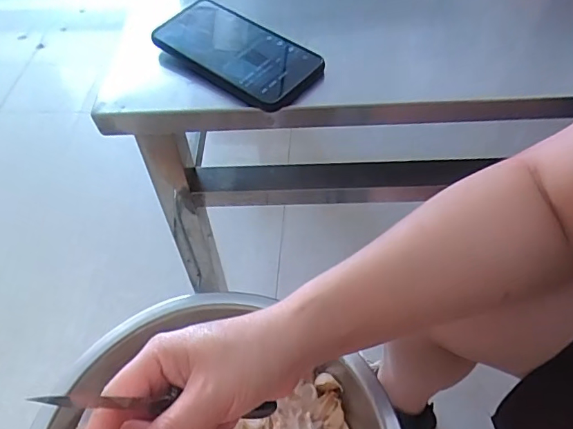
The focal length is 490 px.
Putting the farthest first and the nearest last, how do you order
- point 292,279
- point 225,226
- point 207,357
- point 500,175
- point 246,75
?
point 292,279
point 225,226
point 246,75
point 500,175
point 207,357

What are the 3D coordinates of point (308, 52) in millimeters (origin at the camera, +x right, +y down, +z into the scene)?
(19, -139, 421)

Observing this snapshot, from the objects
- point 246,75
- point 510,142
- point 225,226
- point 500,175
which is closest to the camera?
point 500,175

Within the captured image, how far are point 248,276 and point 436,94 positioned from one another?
0.48 meters

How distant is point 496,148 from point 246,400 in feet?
1.29

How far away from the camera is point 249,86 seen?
16.00 inches

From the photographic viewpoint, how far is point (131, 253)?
37.92 inches

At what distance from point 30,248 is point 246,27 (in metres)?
0.79

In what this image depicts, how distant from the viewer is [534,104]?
0.40 m

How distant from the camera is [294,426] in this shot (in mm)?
407

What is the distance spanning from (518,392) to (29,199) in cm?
103.3

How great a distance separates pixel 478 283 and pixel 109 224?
0.82 m

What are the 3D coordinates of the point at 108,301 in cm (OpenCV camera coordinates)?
(-34.9, 17.0, 94.3)

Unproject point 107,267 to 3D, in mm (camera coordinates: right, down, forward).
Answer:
(-357, 105, 961)

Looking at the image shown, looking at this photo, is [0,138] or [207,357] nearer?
[207,357]

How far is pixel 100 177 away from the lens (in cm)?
100.7

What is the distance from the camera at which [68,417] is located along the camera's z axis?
0.43m

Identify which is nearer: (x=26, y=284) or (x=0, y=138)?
(x=26, y=284)

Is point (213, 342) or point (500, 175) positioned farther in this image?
point (500, 175)

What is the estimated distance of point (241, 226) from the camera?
0.90 meters

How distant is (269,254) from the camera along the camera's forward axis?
37.06 inches

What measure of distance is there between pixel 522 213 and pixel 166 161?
0.32 m

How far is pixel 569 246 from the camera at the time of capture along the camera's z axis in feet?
1.08
